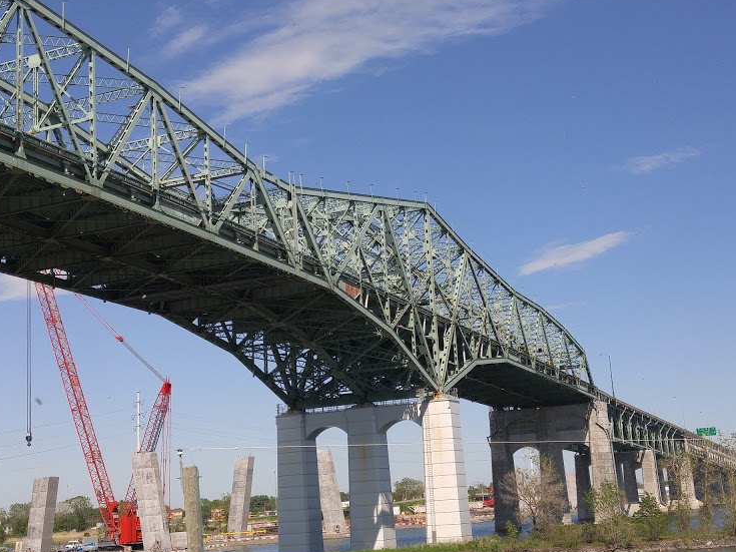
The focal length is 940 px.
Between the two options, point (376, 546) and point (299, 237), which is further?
point (376, 546)

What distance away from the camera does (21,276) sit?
5141 cm

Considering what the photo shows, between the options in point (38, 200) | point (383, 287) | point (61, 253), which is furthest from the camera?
point (383, 287)

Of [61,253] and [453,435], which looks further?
[453,435]

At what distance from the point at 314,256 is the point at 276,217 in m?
5.05

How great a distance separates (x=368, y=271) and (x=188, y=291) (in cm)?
1401

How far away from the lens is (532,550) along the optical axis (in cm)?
7662

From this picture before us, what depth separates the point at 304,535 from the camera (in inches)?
3052

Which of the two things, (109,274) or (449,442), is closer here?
(109,274)

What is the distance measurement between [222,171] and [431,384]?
3132cm

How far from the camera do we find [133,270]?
5468 centimetres

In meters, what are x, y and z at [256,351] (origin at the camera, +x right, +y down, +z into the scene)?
(-8.89, 6.02, 75.40)

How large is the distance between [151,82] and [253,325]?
26.0 metres

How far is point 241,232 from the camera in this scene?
51391 mm

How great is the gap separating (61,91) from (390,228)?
121 feet

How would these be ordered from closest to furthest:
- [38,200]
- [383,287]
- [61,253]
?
[38,200], [61,253], [383,287]

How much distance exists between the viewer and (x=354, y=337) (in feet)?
237

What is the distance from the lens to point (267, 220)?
5492 cm

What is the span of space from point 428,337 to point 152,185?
37.9 meters

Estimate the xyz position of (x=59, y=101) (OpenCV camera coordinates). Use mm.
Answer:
(-12718, -7191, 39164)

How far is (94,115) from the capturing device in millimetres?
41386

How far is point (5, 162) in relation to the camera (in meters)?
36.4

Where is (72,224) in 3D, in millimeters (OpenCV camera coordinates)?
(-14220, -2460, 45697)
